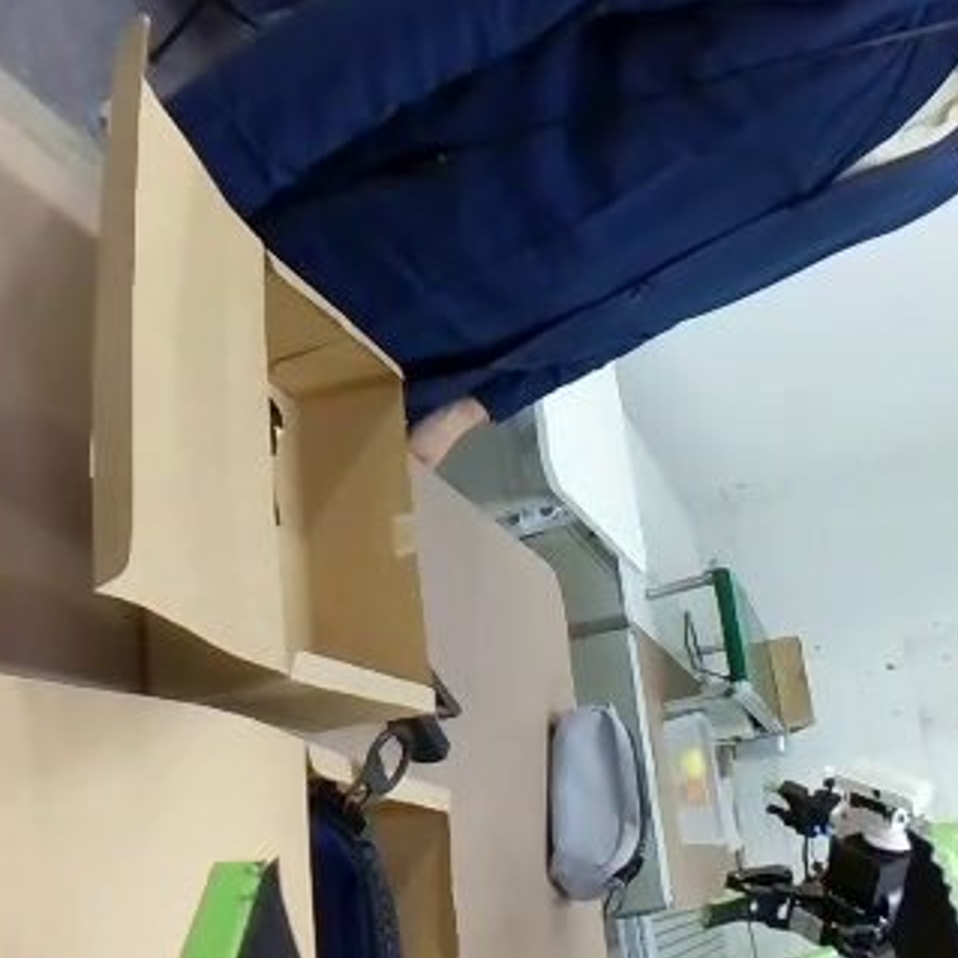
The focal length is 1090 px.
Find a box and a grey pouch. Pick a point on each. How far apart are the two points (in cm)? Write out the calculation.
Box: at (259, 542), depth ≈ 50.8 cm
Grey pouch: at (593, 755), depth ≈ 118.1 cm
Gap in the image plane ≈ 27.8 cm
Depth gap = 118.1 - 50.8 = 67.3 cm
Straight-line distance = √(gap in the image plane² + depth gap²) = √(27.8² + 67.3²) = 72.8 cm
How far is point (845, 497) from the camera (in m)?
3.914
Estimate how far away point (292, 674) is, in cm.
51.4
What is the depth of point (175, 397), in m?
0.412
